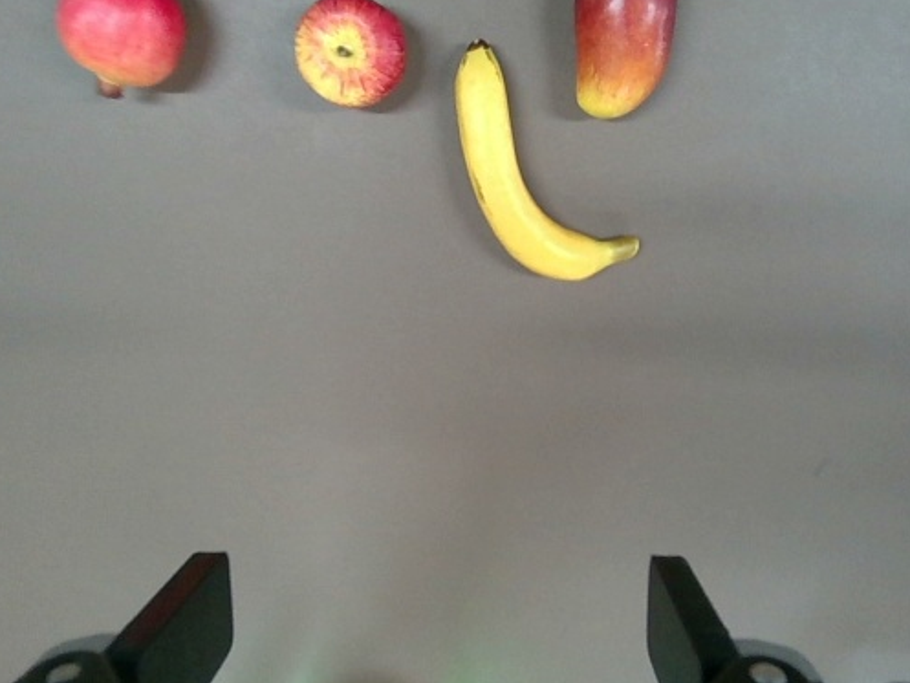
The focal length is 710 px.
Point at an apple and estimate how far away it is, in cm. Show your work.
Position in the image: (350, 41)
Endpoints: (295, 49), (405, 49)
Size in the image = 405 - 295 = 110 px
True size ≈ 7.0 cm
Distance from the camera = focal length · true size / size in the image = 710 · 7.0 / 110 = 45.2 cm
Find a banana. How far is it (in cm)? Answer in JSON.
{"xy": [548, 248], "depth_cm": 51.2}
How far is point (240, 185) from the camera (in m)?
0.536
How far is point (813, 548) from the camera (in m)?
0.633
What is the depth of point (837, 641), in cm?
66.5
